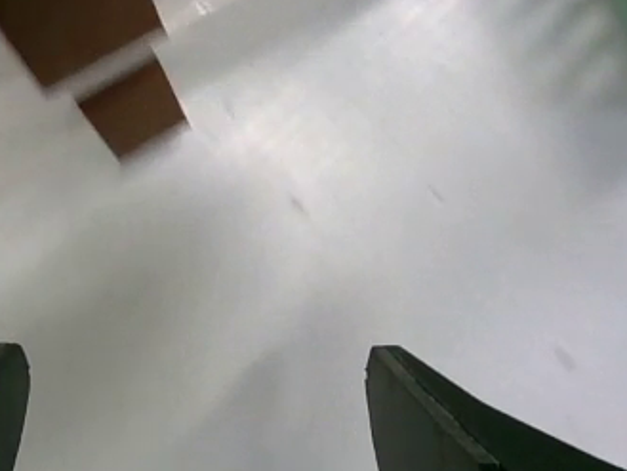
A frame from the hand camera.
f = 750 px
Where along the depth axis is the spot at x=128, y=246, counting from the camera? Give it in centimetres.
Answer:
The depth is 21 centimetres.
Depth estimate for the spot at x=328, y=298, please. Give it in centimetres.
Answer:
Looks like 22 centimetres.
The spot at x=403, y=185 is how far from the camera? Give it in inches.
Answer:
I'd say 9 inches.
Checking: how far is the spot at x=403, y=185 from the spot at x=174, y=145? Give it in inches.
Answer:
3 inches or so.
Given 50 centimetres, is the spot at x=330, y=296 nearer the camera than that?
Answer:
yes
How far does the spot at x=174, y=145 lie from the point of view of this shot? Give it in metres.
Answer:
Close to 0.21 metres.
